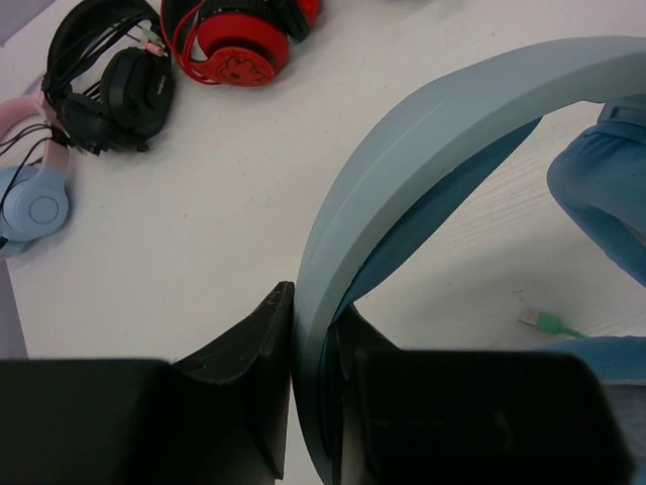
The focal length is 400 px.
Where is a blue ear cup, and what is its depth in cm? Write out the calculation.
Position in the image: (36, 204)
Edge pixels: (30, 240), (41, 171)
Size in the image = sqrt((41 - 30)^2 + (240 - 171)^2) = 70 px
Real size: about 8.1 cm
Depth = focal length * real size / size in the image = 400 * 8.1 / 70 = 46.3 cm
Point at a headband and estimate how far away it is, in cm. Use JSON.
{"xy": [434, 149], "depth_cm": 8.7}
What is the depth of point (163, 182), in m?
0.450
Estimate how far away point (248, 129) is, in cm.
42.0
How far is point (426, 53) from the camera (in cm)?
36.6
